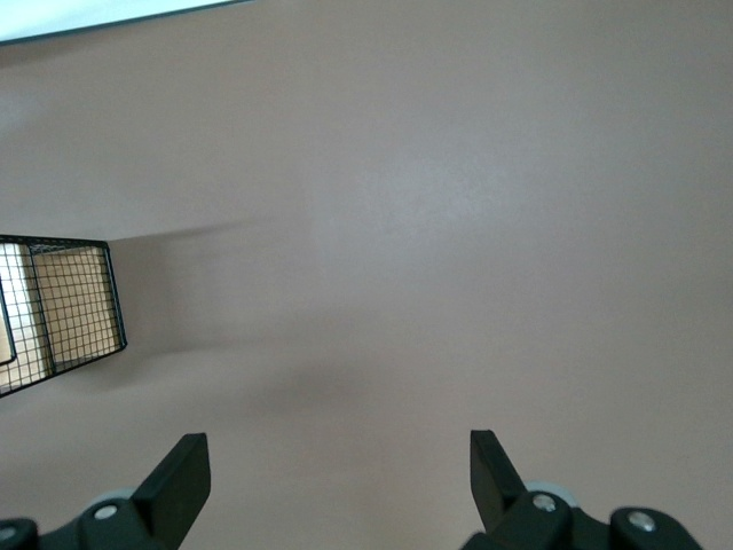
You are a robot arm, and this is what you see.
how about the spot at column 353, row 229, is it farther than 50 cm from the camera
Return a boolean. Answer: True
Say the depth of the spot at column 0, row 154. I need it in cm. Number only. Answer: 62.8
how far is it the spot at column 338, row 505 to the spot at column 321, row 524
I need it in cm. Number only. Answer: 3.9
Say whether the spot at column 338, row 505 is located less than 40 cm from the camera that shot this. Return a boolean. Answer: False
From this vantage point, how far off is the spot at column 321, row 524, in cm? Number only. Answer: 66.1
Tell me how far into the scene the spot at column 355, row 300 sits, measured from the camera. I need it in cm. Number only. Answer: 63.5
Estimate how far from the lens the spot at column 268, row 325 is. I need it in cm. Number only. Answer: 64.0
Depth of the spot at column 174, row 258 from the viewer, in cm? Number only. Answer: 63.5
